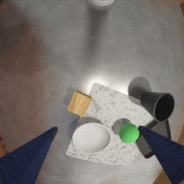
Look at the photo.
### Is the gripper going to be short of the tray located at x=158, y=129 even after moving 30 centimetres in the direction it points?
no

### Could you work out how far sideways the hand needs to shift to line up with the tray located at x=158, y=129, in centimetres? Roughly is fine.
right 23 centimetres

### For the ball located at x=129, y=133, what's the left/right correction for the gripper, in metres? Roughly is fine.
right 0.09 metres

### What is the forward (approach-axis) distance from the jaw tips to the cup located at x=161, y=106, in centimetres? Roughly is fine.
~12 centimetres

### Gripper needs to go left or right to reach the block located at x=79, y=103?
left

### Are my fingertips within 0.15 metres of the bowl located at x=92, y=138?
no

